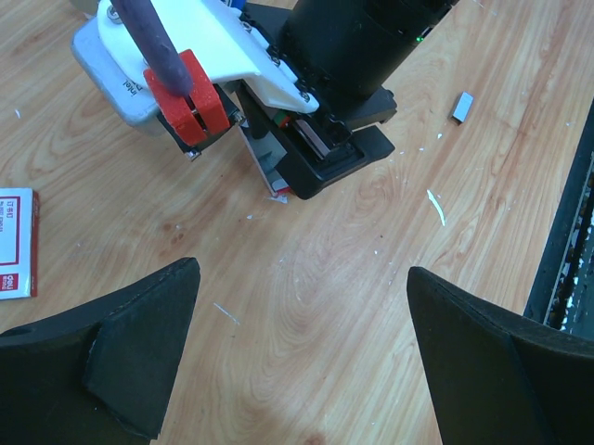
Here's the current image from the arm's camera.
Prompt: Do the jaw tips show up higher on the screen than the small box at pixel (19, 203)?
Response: No

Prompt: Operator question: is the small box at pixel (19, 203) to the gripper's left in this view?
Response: Yes

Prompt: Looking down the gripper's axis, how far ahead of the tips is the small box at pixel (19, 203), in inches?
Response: 2.7 in

